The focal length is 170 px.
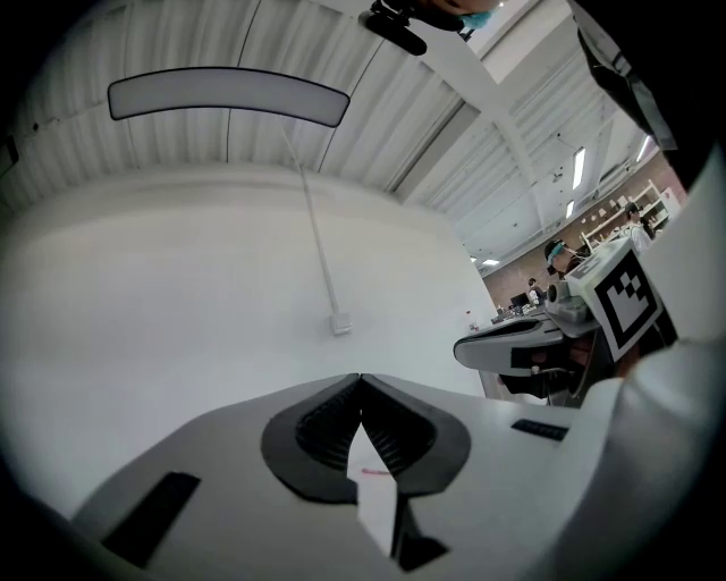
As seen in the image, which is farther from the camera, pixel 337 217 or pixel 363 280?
pixel 337 217

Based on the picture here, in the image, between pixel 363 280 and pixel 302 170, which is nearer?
pixel 363 280

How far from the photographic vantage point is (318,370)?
0.62m

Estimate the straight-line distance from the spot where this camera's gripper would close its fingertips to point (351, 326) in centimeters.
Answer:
61.6

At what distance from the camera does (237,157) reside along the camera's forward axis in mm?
853

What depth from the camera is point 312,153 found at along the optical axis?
1.05m

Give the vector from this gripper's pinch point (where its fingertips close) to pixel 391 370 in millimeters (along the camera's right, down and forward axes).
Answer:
(144, 331, 652)

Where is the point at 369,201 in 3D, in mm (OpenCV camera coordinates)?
(77, -733, 1326)

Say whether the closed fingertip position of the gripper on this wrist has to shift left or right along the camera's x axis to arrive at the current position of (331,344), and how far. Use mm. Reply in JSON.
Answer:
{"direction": "left", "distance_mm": 125}

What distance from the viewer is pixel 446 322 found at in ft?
3.65

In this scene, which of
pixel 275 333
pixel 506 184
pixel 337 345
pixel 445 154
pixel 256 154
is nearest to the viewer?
pixel 275 333

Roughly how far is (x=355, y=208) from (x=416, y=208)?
938 millimetres

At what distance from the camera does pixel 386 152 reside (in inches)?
47.43

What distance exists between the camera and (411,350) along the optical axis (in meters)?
0.87

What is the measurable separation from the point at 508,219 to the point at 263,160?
420.2 cm

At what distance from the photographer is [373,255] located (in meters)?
1.05

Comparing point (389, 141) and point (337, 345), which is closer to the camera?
point (337, 345)

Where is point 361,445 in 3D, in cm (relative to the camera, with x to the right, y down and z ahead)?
(0.6, 62.3, 54.5)

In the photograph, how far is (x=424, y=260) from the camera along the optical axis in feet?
4.35

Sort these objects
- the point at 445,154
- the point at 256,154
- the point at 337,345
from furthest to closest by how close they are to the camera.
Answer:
the point at 445,154, the point at 256,154, the point at 337,345

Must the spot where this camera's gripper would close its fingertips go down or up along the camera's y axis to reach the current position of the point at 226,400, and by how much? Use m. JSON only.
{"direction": "down", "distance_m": 0.312}

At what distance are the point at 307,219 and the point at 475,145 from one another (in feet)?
5.98

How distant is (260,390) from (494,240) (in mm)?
4924

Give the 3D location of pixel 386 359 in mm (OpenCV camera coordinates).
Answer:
(125, 330, 775)

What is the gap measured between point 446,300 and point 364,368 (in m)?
0.87

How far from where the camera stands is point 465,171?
1.54 meters

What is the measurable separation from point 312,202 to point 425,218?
4.263ft
